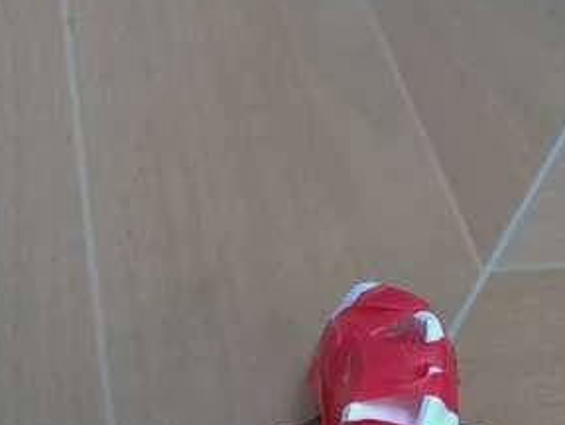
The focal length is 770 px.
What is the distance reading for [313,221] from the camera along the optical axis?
0.914 feet

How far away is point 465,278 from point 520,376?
1.66 inches

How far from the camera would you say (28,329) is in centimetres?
22.5

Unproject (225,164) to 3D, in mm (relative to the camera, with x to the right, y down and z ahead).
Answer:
(-20, -17, 287)

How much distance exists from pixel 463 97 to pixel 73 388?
8.59 inches

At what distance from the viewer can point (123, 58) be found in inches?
12.24

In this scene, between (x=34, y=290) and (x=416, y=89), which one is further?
(x=416, y=89)

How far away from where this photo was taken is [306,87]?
32.6 cm

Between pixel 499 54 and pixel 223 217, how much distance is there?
187 mm

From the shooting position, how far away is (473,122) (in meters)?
0.339

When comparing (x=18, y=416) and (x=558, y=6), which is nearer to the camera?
(x=18, y=416)

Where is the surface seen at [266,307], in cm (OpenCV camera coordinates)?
(-0.5, 3.1, 24.9)

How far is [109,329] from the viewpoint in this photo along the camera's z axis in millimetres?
231

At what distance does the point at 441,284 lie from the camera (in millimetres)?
273

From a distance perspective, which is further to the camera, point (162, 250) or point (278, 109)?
point (278, 109)

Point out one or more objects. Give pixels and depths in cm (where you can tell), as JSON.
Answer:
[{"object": "tan herringbone wooden floor", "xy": [16, 182], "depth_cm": 25.9}, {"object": "crushed red-and-white can", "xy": [386, 418]}]

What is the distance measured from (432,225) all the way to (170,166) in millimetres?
100

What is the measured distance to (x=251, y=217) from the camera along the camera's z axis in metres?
0.272
